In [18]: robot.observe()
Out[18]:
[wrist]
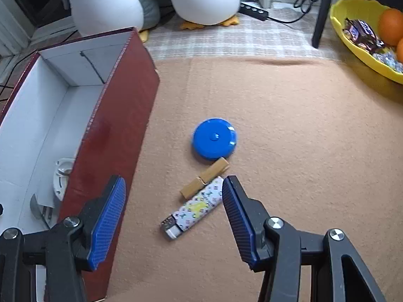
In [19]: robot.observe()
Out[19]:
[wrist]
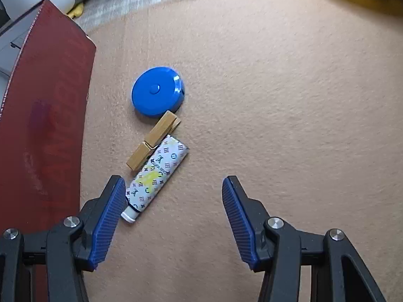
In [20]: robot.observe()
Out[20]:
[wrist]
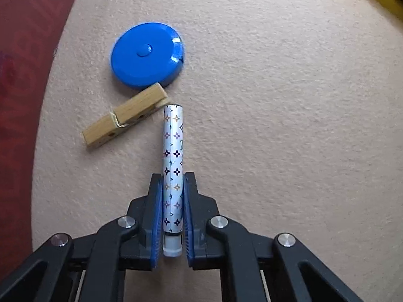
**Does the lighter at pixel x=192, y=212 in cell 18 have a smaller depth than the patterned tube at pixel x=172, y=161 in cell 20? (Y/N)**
N

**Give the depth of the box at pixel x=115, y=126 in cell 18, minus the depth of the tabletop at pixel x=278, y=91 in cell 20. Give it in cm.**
8.4

